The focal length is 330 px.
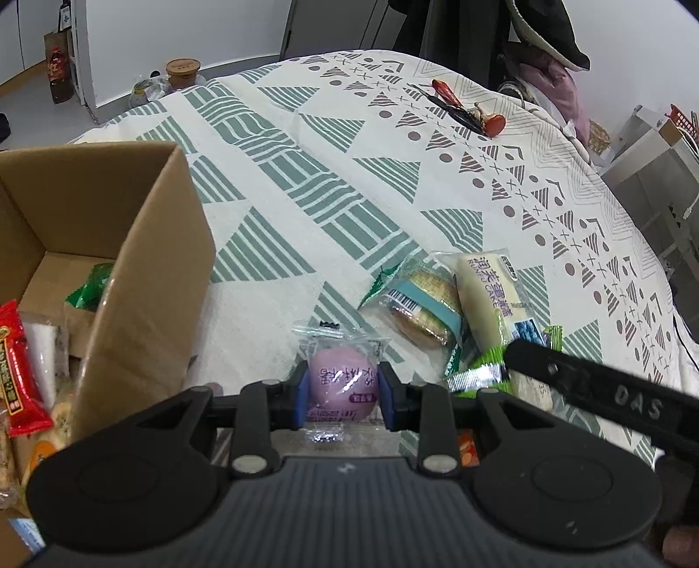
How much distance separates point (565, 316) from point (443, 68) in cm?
48.7

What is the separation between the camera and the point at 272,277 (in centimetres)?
20.9

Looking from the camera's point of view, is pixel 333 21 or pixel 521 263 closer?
pixel 521 263

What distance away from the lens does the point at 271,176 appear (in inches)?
10.17

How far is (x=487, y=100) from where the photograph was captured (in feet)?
1.46

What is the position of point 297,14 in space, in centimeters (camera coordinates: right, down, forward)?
(-22.3, -128.9, 109.0)

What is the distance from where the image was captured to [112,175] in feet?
0.39

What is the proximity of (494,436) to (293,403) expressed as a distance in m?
0.06

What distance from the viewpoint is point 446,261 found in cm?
25.3

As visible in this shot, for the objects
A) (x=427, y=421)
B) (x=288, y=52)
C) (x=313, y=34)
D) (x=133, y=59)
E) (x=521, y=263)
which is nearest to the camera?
(x=427, y=421)

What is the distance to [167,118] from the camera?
0.27 meters

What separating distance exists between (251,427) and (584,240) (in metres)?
0.44

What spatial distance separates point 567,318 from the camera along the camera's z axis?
0.25 meters

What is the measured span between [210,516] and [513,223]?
0.35 meters

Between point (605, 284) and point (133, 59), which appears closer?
point (605, 284)

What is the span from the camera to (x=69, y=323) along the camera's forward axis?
5.85 inches

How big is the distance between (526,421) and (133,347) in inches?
4.86

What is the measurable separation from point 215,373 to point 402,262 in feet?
0.50

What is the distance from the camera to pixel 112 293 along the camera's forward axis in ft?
0.26

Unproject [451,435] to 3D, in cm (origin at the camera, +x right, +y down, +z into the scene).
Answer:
(2.5, 3.5, 7.0)

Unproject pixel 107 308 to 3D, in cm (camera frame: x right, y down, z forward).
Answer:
(-6.8, 0.5, 7.5)

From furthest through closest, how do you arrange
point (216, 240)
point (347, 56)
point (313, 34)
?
1. point (313, 34)
2. point (347, 56)
3. point (216, 240)

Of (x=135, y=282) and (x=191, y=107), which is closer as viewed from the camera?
(x=135, y=282)
